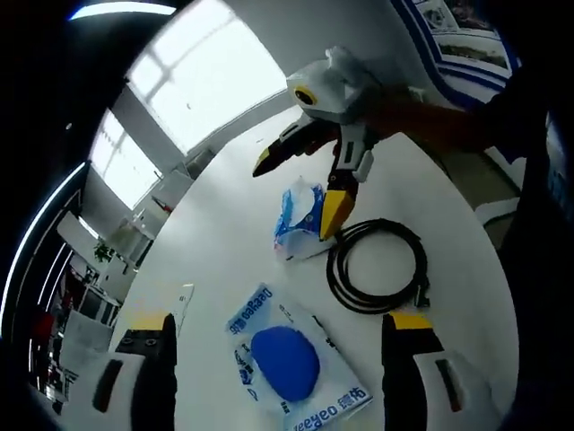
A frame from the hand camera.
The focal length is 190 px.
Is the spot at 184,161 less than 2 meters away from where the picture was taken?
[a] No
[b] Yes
[a] No
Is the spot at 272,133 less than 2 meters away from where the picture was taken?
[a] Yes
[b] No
[a] Yes
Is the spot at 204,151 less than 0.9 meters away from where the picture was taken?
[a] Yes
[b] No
[b] No
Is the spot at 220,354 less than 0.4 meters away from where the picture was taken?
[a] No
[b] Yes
[b] Yes
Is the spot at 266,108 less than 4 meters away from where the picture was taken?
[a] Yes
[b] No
[a] Yes
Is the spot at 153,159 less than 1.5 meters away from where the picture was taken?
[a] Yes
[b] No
[b] No
